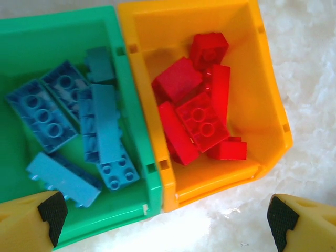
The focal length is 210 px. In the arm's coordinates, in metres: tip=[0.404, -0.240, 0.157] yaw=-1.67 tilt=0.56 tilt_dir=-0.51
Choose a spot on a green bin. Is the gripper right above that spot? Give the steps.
Green bin: pixel (31, 31)
Where the gripper would land: (146, 178)
Error right in the picture: about -0.081 m
Error up in the picture: about 0.103 m
Picture right, in the arm's axes = (cos(yaw), sin(yaw)) = (cos(-1.67), sin(-1.67)) = (-0.099, -0.995)
Picture up, in the arm's axes = (-sin(yaw), cos(yaw)) = (0.995, -0.099)
Move = error right * picture right + error up * picture up = -0.081 * (-0.099, -0.995) + 0.103 * (0.995, -0.099) = (0.111, 0.070) m
Goal = tip + move = (0.404, -0.240) + (0.111, 0.070) = (0.515, -0.170) m
Distance to move = sqrt(0.111^2 + 0.070^2) = 0.131 m
Lined up (within 0.02 m)? 0.131 >= 0.02, so no
